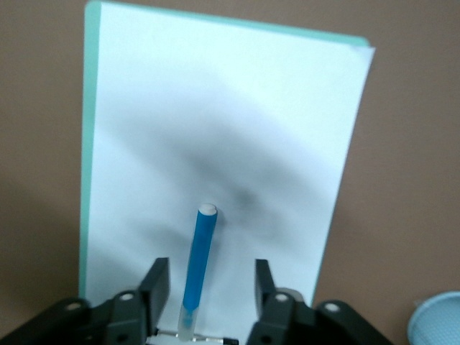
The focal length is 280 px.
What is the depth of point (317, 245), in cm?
24.6
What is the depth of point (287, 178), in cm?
23.4
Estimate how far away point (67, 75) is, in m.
0.222
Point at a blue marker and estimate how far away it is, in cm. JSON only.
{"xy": [198, 264], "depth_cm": 23.9}
